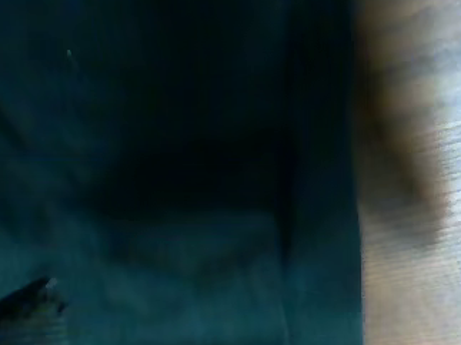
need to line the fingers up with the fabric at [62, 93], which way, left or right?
Left.
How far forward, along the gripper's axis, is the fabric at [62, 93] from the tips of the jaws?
24 millimetres.
